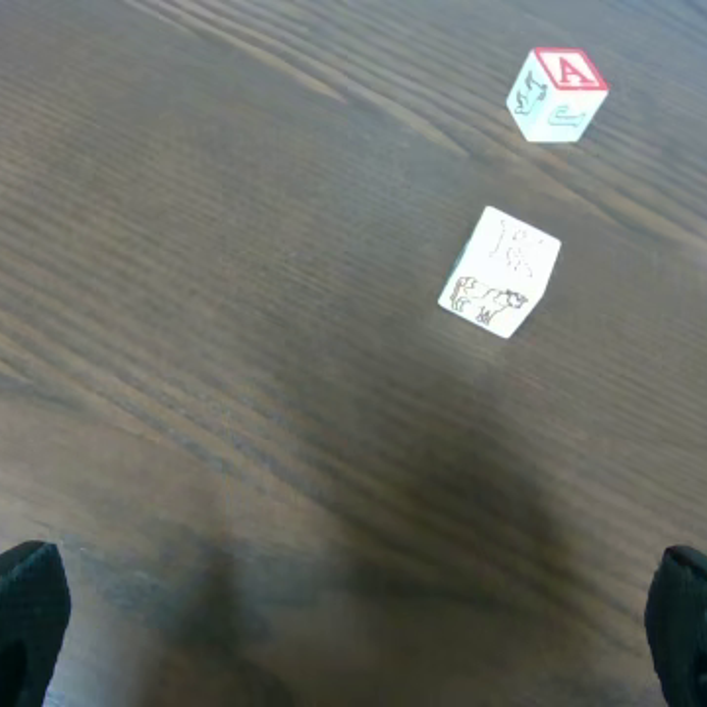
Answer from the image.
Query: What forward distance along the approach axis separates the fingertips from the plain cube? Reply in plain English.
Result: Around 0.14 m to go.
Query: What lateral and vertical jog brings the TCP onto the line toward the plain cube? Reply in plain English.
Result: Just 0.05 m right and 0.00 m up.
